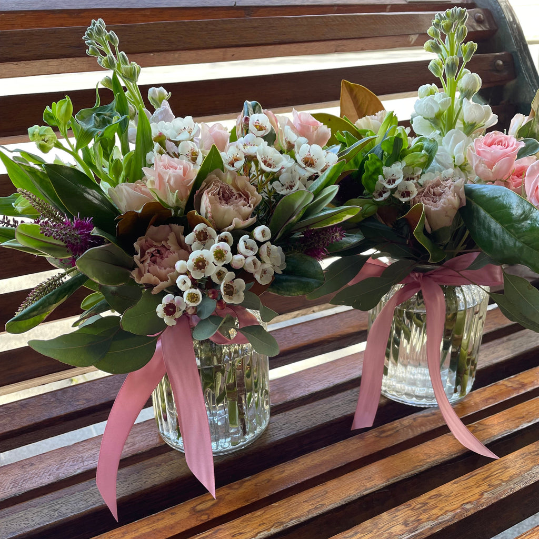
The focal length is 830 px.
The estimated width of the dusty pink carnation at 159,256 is 0.044m.
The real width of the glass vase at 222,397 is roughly 0.094m.
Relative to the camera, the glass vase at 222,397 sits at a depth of 0.654m.
